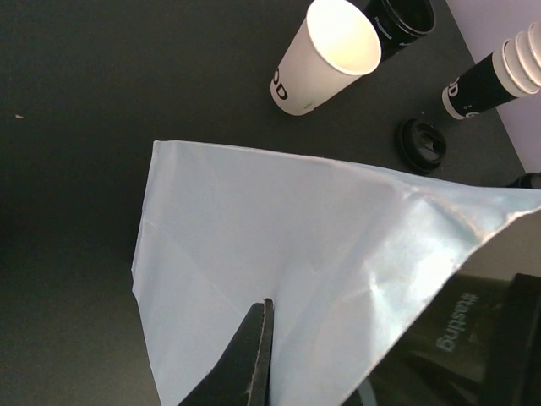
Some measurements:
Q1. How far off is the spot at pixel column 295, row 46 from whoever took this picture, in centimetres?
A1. 33.1

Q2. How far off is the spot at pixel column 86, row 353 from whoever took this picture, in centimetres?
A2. 26.2

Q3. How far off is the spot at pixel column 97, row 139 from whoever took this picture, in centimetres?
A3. 30.5

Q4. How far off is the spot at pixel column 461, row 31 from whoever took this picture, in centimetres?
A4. 68.2

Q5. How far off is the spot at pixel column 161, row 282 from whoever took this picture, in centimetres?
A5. 21.7

